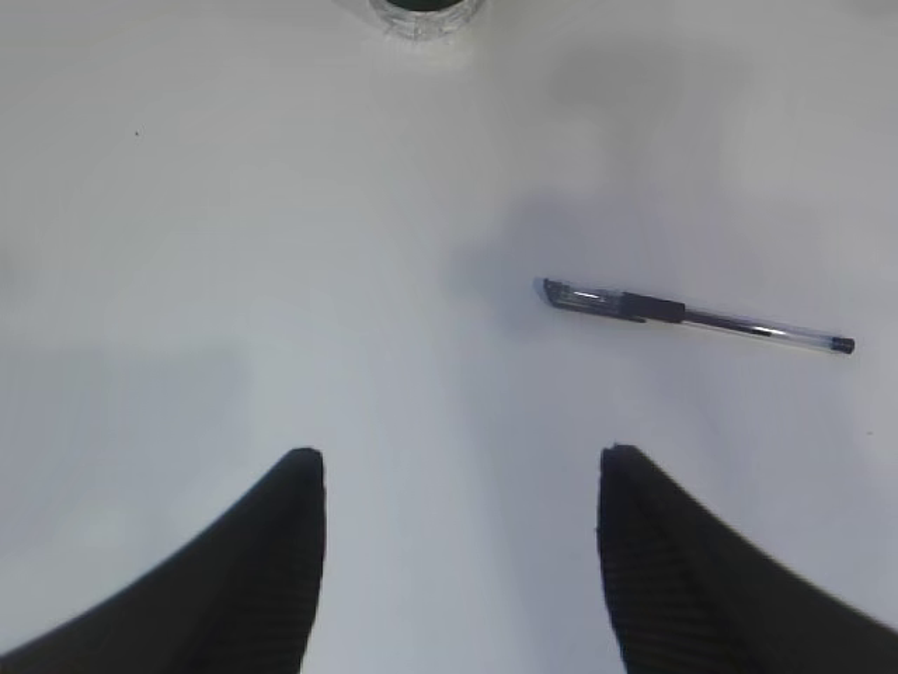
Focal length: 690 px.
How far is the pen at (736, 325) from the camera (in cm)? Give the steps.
Actual size ≈ 14.9 cm
Edges: (544, 291), (854, 347)
Size in the image = √((854 - 544)² + (347 - 291)²) = 315 px
Distance = focal length × actual size / size in the image = 690 × 14.9 / 315 = 32.6 cm
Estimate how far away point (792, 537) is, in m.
0.32
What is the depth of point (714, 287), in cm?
33.9
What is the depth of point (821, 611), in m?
0.07
